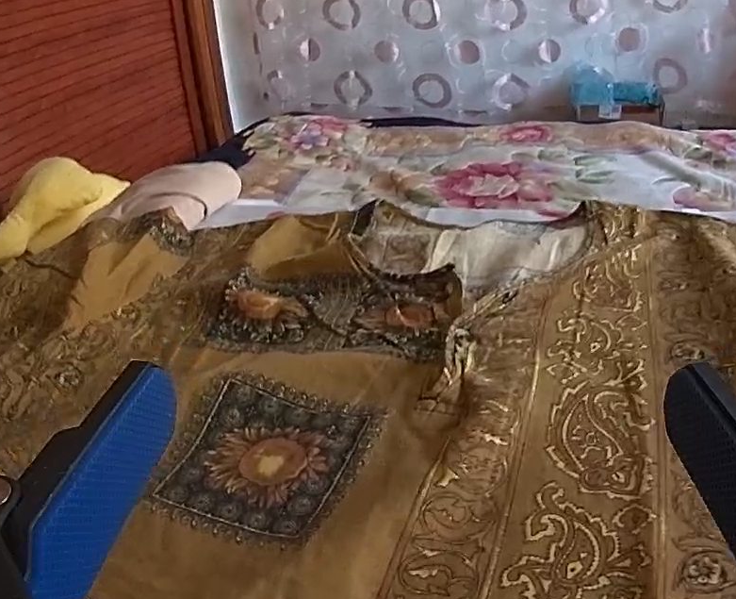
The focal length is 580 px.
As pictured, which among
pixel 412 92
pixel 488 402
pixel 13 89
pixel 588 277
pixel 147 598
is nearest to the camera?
pixel 147 598

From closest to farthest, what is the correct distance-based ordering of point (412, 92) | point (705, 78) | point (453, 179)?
point (453, 179), point (705, 78), point (412, 92)

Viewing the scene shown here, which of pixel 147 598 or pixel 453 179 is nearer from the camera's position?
pixel 147 598

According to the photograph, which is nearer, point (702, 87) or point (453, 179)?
point (453, 179)

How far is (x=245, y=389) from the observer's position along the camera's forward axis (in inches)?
12.41

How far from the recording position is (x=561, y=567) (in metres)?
0.209

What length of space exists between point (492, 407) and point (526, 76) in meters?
2.000

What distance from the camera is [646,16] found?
1733 millimetres

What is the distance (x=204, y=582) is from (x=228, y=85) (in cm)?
247.8

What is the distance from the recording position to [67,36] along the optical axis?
97.7 centimetres

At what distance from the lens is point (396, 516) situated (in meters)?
0.242

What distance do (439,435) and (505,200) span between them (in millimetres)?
902

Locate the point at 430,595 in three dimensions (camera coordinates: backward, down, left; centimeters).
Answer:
(-21.0, 11.9, -2.2)

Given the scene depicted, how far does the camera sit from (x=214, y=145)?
1.523 meters

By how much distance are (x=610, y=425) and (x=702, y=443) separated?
197 millimetres

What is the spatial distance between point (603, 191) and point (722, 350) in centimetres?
88.7

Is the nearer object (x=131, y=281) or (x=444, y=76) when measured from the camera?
(x=131, y=281)

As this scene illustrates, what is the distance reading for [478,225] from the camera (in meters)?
0.462

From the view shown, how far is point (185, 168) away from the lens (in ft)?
1.879

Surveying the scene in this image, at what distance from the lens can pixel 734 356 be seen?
0.924 ft

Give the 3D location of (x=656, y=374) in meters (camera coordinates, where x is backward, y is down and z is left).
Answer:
(-0.290, 0.046, -0.156)

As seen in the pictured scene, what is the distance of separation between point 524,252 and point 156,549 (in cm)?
31.4

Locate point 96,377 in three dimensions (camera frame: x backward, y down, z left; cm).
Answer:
(-35.5, 5.7, 17.9)
